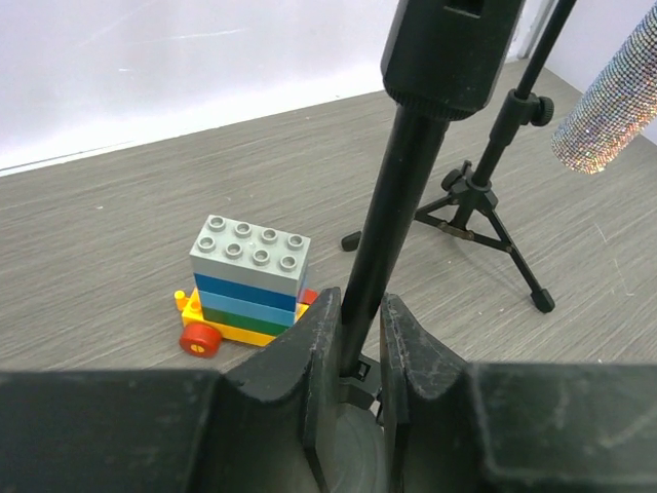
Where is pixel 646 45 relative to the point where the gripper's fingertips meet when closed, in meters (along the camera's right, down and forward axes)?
(0.148, -0.119, 0.057)

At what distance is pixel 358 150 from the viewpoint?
0.494 meters

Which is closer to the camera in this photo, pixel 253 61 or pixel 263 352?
pixel 263 352

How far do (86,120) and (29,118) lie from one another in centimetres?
4.5

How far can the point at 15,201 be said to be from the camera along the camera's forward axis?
0.397m

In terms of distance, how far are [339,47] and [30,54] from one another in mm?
309

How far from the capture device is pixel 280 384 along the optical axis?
73mm

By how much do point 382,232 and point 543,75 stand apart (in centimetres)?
69.9

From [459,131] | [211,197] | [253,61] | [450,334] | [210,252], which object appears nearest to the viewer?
[210,252]

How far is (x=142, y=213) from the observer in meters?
0.404

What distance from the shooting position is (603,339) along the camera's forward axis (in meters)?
0.368

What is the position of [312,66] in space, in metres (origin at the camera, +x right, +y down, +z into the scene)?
(-0.018, -0.216, 0.534)

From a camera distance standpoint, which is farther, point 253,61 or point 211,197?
point 253,61

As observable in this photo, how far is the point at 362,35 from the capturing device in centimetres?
53.8

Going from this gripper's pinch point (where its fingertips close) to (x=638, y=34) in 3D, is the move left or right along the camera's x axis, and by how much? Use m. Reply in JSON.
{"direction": "right", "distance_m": 0.148}

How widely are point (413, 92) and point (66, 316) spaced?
0.332 m

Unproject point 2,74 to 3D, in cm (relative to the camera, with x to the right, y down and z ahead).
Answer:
(-26.5, -14.1, 38.5)

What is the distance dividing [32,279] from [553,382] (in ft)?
1.309

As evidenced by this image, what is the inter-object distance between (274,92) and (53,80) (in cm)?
21.7

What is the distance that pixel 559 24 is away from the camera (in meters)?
0.259

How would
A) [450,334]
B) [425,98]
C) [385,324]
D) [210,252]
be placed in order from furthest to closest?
[450,334], [210,252], [385,324], [425,98]

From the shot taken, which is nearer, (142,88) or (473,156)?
(142,88)

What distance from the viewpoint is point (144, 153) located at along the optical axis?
453 millimetres

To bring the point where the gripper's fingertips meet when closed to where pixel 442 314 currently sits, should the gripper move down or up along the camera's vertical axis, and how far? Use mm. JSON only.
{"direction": "down", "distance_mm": 39}

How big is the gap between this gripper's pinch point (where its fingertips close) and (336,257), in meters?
0.246

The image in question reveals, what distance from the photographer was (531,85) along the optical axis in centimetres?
29.5

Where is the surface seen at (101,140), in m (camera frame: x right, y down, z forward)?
(-0.224, -0.105, 0.457)
